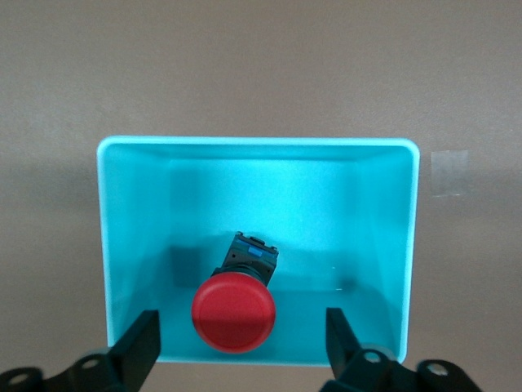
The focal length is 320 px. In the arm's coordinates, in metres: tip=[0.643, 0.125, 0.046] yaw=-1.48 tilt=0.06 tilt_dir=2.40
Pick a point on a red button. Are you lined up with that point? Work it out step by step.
Red button: pixel (233, 312)
Going straight down, the gripper lands at: (243, 319)
Offset right in the image: about -0.002 m
Offset up in the image: about 0.016 m
Image right, in the arm's axes = (cos(yaw), sin(yaw)) = (cos(-1.48), sin(-1.48)) = (0.091, -0.996)
Image up, in the arm's axes = (-sin(yaw), cos(yaw)) = (0.996, 0.091)
Move = offset right * image right + offset up * image up = -0.002 * (0.091, -0.996) + 0.016 * (0.996, 0.091) = (0.016, 0.003) m
Goal = tip + move = (0.643, 0.125) + (0.016, 0.003) = (0.659, 0.128) m
Length of the move = sqrt(0.016^2 + 0.003^2) = 0.016 m
Lined up (within 0.02 m)? 0.016 < 0.02, so yes
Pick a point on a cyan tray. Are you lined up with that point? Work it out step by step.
Cyan tray: pixel (130, 212)
Going straight down, the gripper lands at: (243, 319)
Offset right in the image: about -0.057 m
Offset up in the image: about 0.056 m
Image right, in the arm's axes = (cos(yaw), sin(yaw)) = (cos(-1.48), sin(-1.48)) = (0.091, -0.996)
Image up, in the arm's axes = (-sin(yaw), cos(yaw)) = (0.996, 0.091)
Move = offset right * image right + offset up * image up = -0.057 * (0.091, -0.996) + 0.056 * (0.996, 0.091) = (0.051, 0.062) m
Goal = tip + move = (0.643, 0.125) + (0.051, 0.062) = (0.694, 0.187) m
Length of the move = sqrt(0.051^2 + 0.062^2) = 0.080 m
Lined up (within 0.02 m)? 0.080 >= 0.02, so no
